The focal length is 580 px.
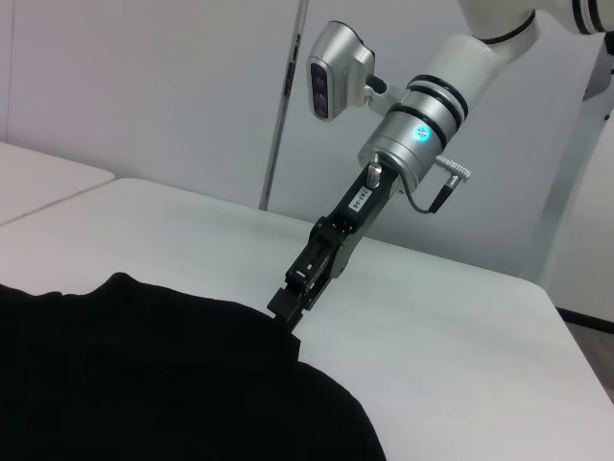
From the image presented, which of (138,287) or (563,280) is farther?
(563,280)

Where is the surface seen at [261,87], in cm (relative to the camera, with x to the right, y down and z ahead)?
(-5.1, -19.0, 76.1)

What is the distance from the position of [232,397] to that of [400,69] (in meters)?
0.501

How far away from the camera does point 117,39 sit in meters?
0.773

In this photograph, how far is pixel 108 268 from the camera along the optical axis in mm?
533

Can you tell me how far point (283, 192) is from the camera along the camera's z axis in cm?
79.8

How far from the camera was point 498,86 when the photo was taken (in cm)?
72.2

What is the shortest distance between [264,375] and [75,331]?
13.3 centimetres

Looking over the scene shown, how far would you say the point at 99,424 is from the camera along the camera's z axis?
1.080ft

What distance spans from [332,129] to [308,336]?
355mm

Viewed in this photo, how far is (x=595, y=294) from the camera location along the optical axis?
2.530 meters

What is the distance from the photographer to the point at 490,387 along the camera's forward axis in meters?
0.473

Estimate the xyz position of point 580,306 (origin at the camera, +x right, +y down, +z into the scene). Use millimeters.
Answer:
(1212, 316, 2555)

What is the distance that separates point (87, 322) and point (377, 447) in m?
0.218

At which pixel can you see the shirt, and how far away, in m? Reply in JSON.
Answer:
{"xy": [145, 385], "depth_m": 0.365}

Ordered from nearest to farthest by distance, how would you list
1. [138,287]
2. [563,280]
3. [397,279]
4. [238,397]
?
[238,397] → [138,287] → [397,279] → [563,280]

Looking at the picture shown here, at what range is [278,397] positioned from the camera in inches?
14.80
